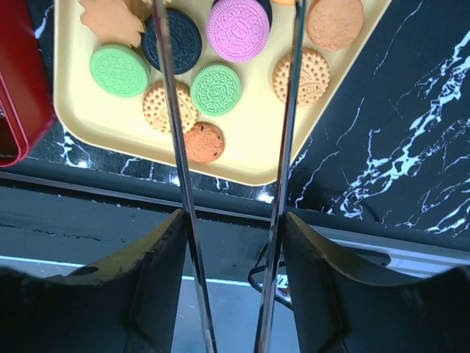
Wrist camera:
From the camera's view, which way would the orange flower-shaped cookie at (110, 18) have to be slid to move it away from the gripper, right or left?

Left

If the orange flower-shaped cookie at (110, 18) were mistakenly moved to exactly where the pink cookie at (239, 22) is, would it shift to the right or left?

Right

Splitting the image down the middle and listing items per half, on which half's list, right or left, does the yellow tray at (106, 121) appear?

Left

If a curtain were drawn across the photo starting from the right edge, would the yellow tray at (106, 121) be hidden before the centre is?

No

